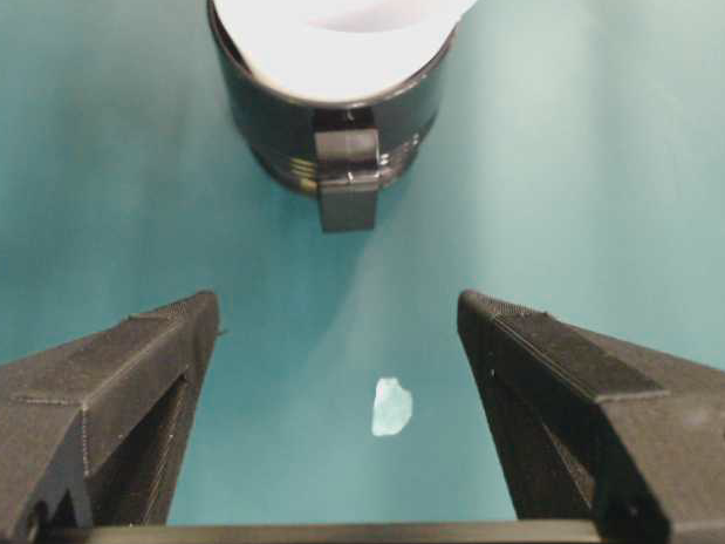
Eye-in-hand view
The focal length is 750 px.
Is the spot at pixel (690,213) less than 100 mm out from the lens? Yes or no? no
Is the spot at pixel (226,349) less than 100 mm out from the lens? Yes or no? no
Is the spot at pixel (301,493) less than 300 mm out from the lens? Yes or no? yes
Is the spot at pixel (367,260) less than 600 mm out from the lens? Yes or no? yes
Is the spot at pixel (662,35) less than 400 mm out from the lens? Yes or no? yes
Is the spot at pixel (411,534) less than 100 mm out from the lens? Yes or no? yes
